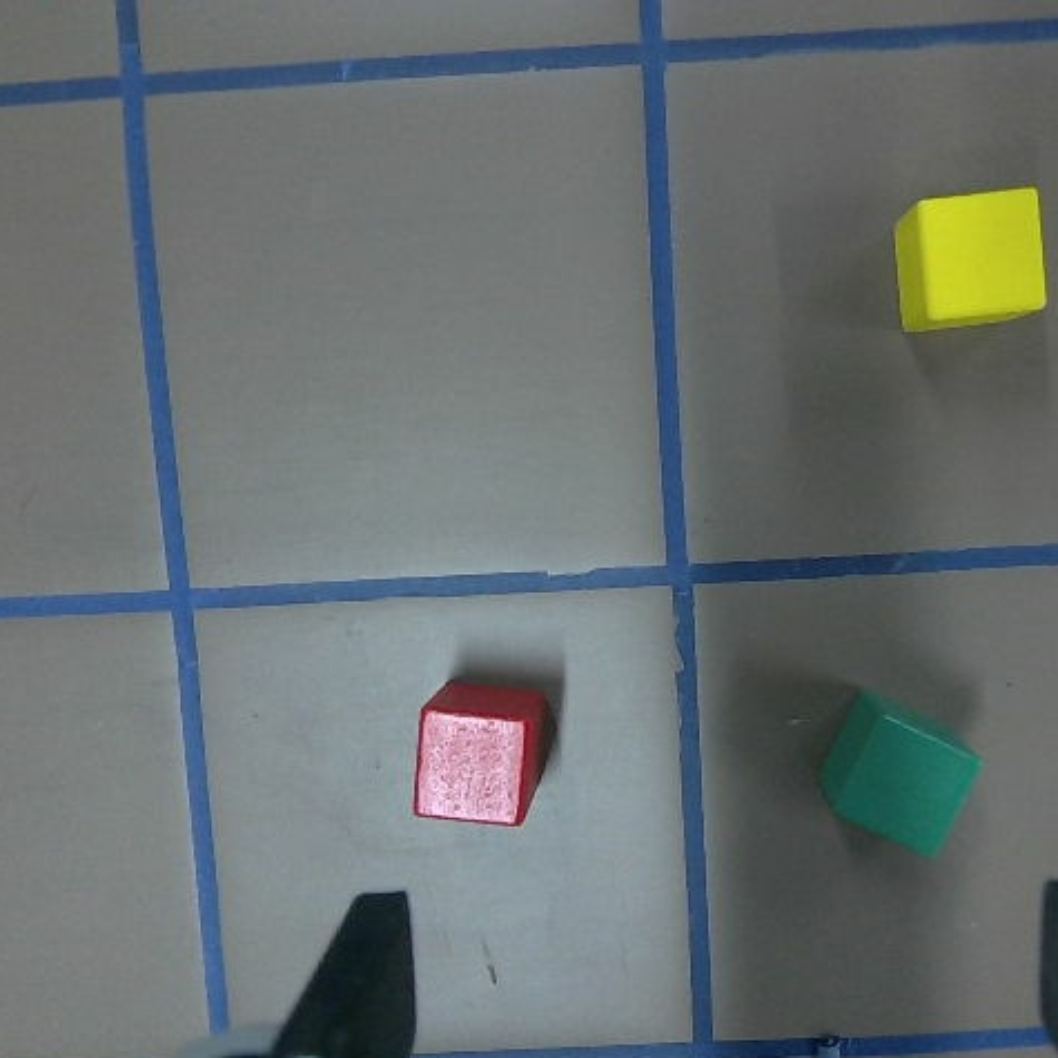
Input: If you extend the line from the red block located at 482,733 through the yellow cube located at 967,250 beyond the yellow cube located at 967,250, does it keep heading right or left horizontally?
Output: Right.
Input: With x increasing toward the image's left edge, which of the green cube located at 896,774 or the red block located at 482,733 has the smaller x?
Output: The green cube.
